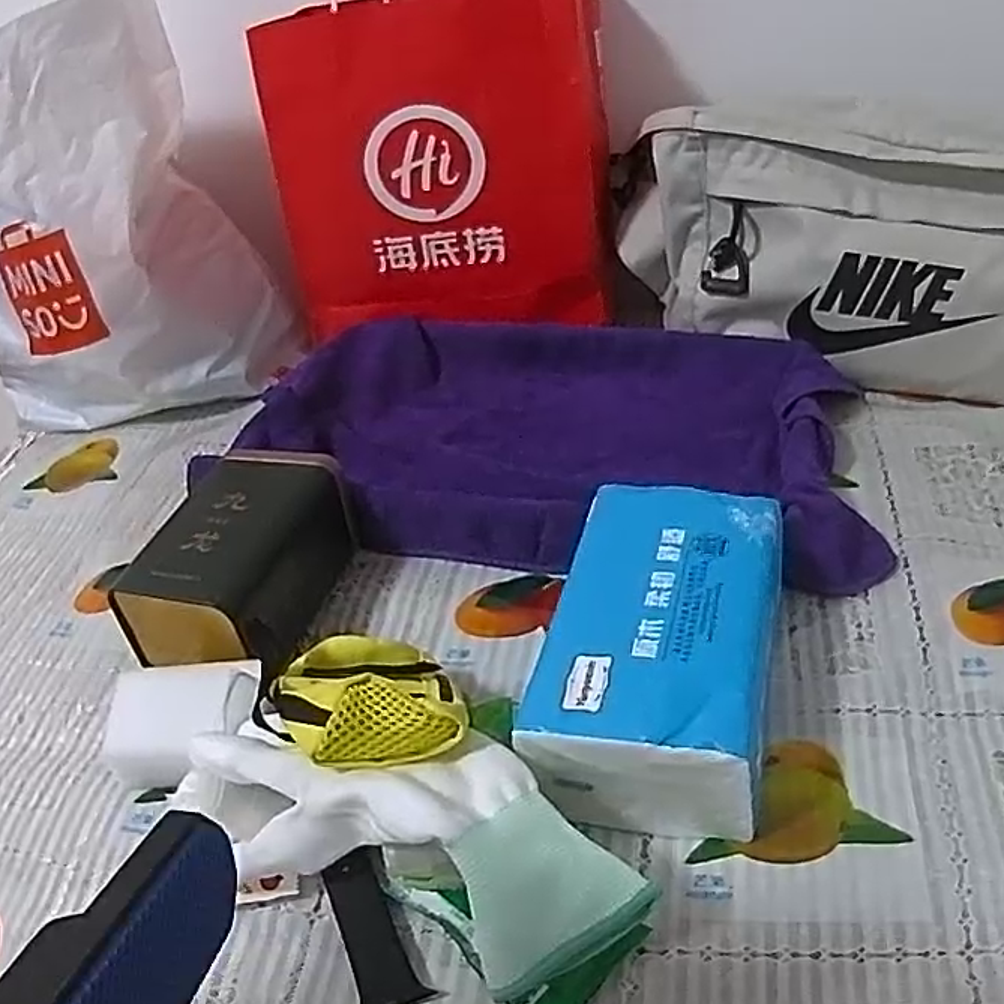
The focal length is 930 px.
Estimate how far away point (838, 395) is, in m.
0.608
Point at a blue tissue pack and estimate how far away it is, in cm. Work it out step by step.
Location: (664, 670)
Edge pixels: (540, 648), (770, 675)
Size in the image = sqrt((770 - 540)**2 + (675 - 648)**2) = 232 px
Physical size ~ 8.9 cm
Depth = focal length * physical size / size in the image = 930 * 8.9 / 232 = 35.7 cm
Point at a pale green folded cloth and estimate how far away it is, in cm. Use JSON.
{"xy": [559, 895], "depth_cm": 29.6}
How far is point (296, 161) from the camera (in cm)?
57.9
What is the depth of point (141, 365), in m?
0.591
